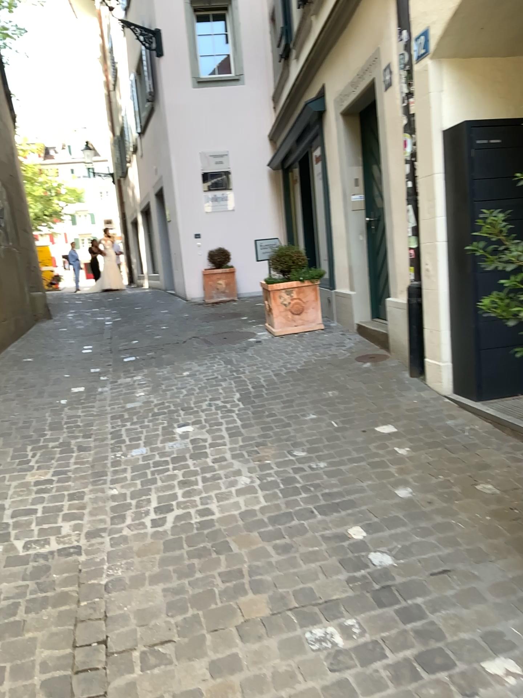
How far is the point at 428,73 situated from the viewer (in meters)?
3.71

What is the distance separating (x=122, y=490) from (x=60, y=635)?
3.36ft

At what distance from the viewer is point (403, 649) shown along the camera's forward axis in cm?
178

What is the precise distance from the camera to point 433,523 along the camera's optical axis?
2.43m

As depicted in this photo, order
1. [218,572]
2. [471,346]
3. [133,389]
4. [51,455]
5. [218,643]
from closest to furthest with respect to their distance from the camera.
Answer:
[218,643] → [218,572] → [51,455] → [471,346] → [133,389]

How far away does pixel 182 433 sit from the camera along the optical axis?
3717 millimetres

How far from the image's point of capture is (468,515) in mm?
2461

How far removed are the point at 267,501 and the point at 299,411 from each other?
121 cm

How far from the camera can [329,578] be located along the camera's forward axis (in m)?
2.14

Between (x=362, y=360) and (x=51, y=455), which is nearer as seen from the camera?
(x=51, y=455)

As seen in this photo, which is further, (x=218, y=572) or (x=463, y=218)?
(x=463, y=218)

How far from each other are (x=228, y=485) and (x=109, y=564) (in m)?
0.76

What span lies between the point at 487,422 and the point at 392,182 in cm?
188

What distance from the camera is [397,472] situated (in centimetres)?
291

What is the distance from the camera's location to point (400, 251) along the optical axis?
4.35 meters

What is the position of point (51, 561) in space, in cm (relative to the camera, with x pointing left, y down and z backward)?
(87, 88, -240)

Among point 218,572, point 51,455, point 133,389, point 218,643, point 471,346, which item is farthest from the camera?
point 133,389

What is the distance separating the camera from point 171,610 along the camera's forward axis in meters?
2.05

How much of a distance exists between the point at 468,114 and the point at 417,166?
454mm

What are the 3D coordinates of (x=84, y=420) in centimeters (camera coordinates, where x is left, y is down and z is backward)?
(126, 51, -411)

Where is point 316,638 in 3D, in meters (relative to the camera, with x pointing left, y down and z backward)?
(-0.17, 0.93, -1.85)

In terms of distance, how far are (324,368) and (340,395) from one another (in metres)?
0.66
